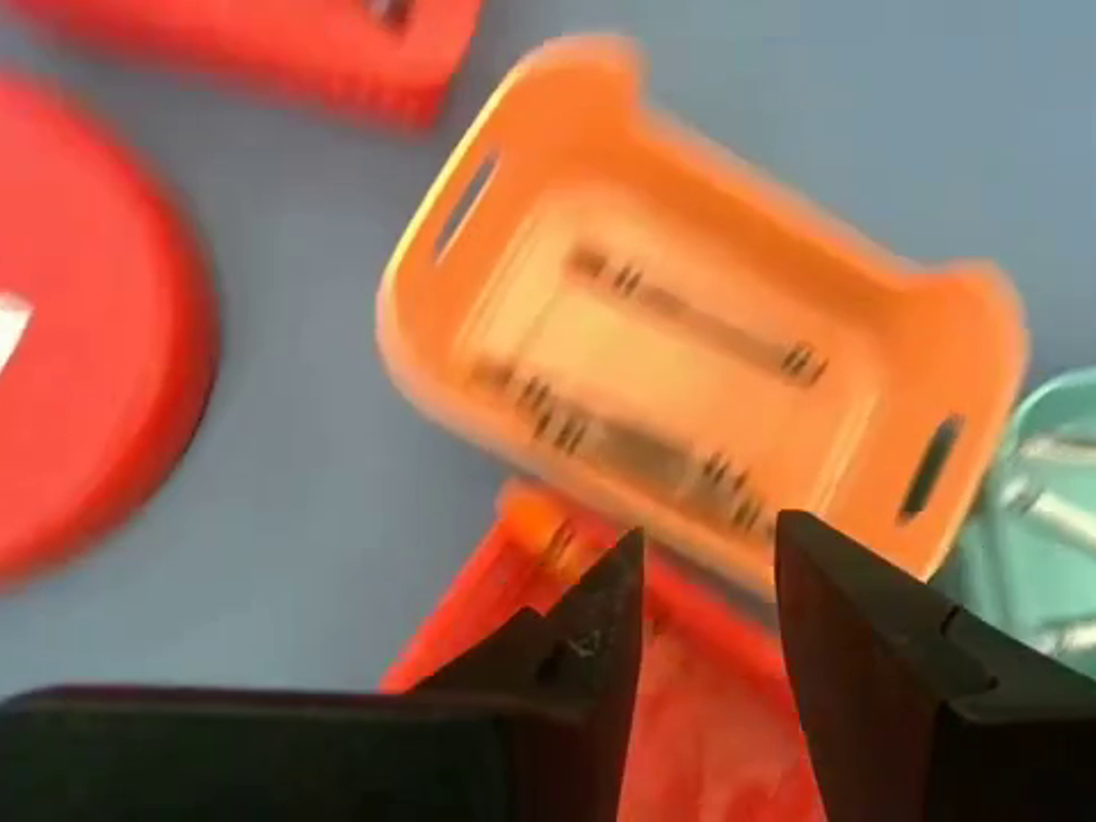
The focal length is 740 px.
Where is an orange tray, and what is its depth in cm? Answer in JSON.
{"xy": [578, 174], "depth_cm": 23.2}
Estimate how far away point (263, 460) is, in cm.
22.1
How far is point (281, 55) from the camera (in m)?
0.198
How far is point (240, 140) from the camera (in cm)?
22.9
